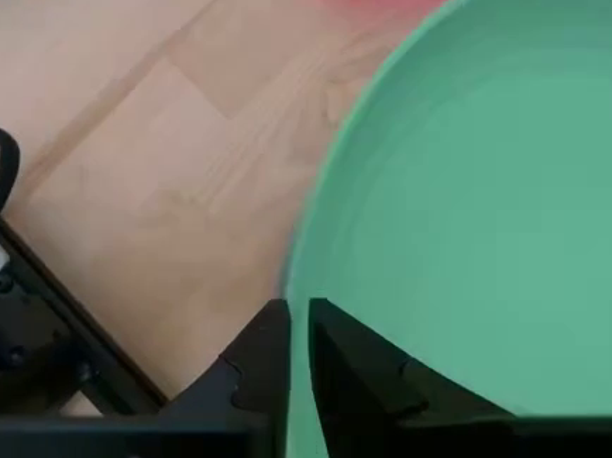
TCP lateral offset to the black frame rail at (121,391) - 2.8 in left
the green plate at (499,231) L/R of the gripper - right
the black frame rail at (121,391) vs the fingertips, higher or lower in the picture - lower
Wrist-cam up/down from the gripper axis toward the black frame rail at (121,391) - down
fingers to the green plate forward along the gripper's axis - 3.8 in
